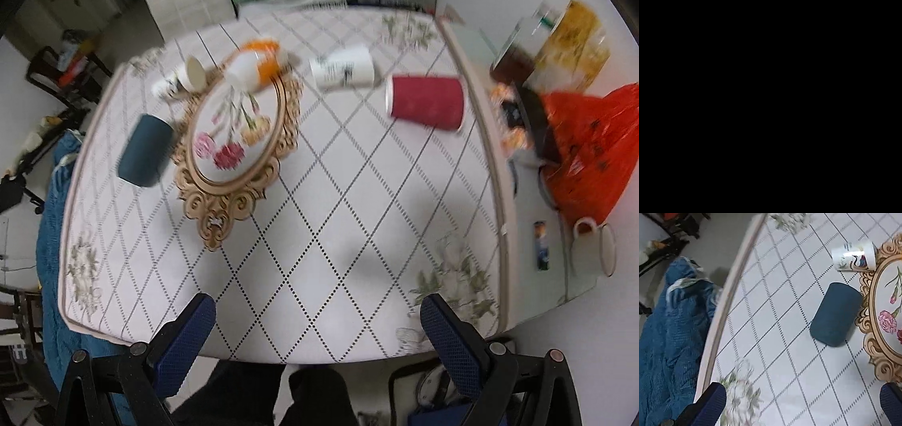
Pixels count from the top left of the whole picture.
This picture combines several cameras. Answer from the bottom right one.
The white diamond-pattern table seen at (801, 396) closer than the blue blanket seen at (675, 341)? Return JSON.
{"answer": true}

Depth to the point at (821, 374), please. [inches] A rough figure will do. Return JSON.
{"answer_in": 13}

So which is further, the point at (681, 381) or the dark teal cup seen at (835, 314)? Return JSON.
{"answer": "point at (681, 381)"}

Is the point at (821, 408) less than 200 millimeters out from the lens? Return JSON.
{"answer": false}

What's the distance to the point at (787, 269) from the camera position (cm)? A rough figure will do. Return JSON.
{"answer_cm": 45}

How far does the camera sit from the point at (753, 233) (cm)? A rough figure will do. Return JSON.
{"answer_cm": 55}

